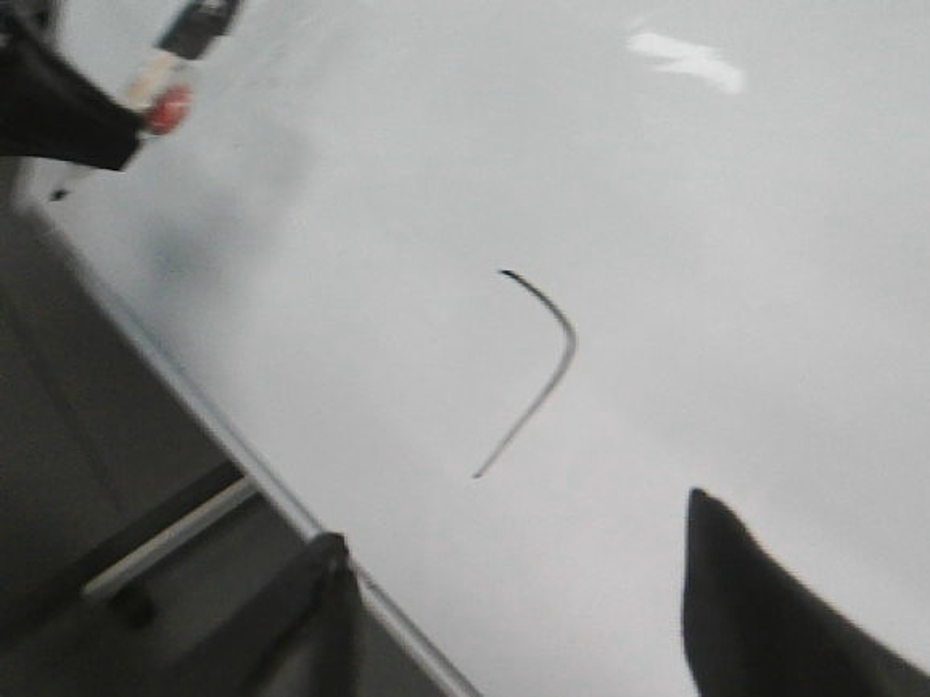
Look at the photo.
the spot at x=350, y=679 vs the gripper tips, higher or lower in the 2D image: lower
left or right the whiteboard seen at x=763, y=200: right
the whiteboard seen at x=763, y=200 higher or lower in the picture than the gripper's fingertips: higher
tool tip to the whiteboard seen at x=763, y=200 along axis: 24 centimetres
